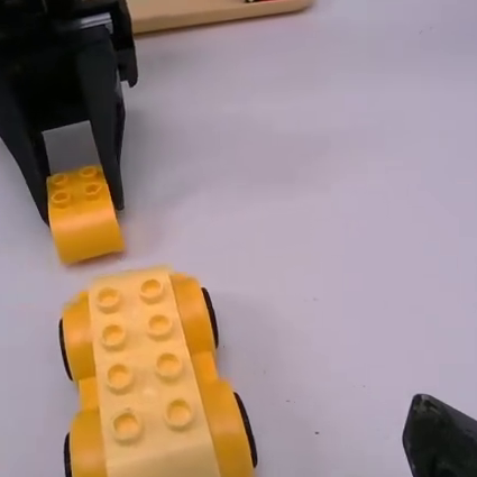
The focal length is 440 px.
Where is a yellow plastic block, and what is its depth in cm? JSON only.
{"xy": [81, 211], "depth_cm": 21.3}
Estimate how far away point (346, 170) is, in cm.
26.4
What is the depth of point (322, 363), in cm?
18.5
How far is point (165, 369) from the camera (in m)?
0.143
